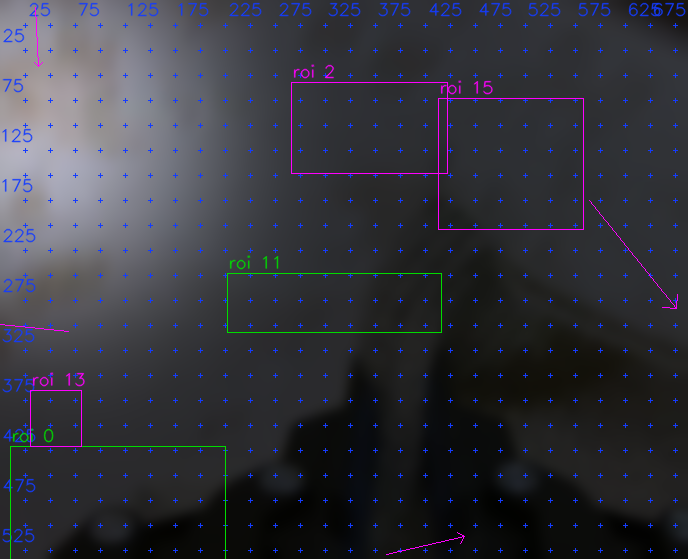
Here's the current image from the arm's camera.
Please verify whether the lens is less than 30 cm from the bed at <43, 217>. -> yes
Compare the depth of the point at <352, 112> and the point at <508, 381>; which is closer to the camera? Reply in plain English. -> The nearer one is the point at <508, 381>.
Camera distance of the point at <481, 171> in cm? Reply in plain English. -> Somewhere near 33.7 cm.
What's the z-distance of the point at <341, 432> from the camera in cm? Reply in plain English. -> The point at <341, 432> sits about 9.5 cm away.
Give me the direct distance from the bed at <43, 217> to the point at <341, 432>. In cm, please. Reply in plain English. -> approx 21.1 cm
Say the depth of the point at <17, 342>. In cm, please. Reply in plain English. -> Roughly 20.4 cm.
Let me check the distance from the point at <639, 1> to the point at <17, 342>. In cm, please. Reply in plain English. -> roughly 80.8 cm
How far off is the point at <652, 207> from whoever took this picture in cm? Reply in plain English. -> Around 36.8 cm.
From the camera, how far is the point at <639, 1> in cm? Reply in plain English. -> Close to 62.4 cm.
